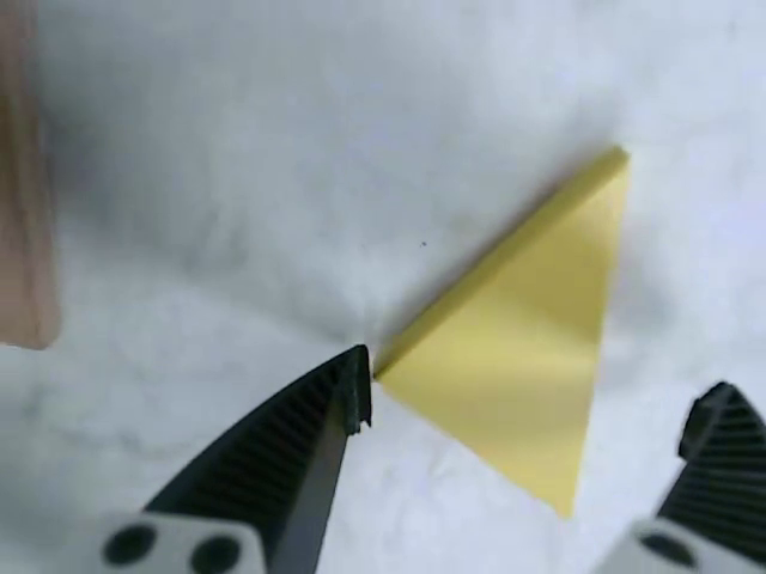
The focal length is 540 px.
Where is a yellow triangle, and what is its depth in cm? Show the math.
Pixel: (517, 360)
Edges: (430, 304), (602, 334)
Apparent size = √((602 - 430)² + (334 - 304)²) = 175 px
Physical size ≈ 3.8 cm
Distance from the camera = focal length · physical size / apparent size = 540 · 3.8 / 175 = 11.7 cm
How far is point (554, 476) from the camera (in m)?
0.142
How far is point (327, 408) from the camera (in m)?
0.106
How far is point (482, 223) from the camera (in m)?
0.106
